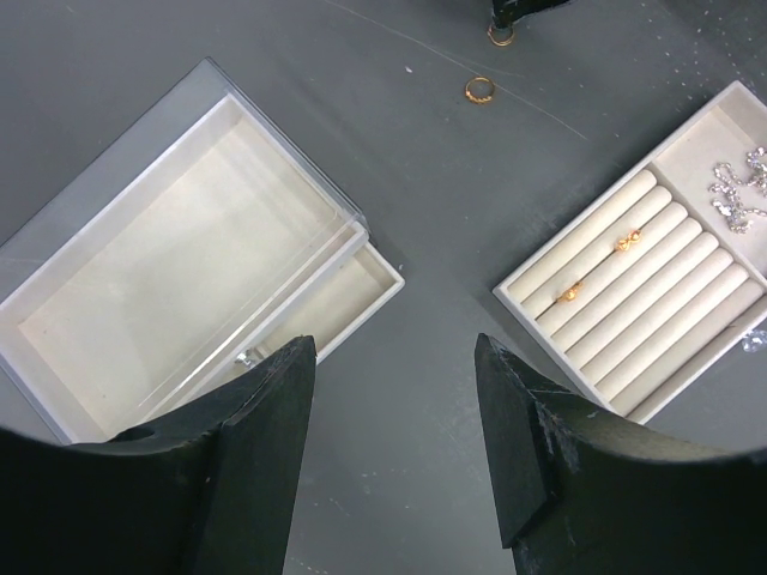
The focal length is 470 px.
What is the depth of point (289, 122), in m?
0.376
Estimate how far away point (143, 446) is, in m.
0.065
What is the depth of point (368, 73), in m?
0.376
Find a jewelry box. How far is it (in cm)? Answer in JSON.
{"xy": [200, 246], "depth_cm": 32.4}
